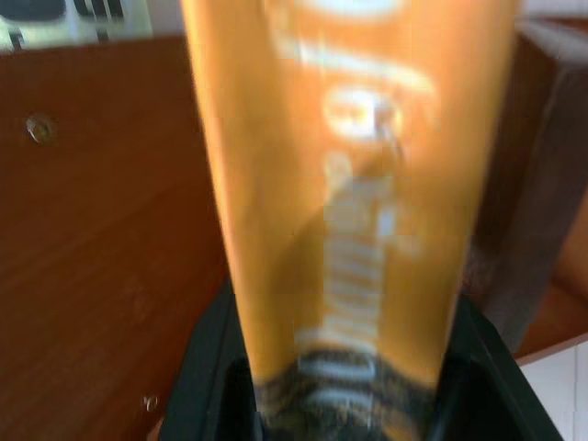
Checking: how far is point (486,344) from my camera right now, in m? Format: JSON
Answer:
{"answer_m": 0.07}
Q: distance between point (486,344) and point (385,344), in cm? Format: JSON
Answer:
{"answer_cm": 2}
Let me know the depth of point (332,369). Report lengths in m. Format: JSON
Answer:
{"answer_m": 0.06}
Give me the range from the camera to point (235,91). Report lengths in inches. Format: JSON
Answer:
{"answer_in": 2}
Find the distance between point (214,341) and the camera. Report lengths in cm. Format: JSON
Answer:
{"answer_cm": 6}
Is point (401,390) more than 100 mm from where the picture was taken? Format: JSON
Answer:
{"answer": false}
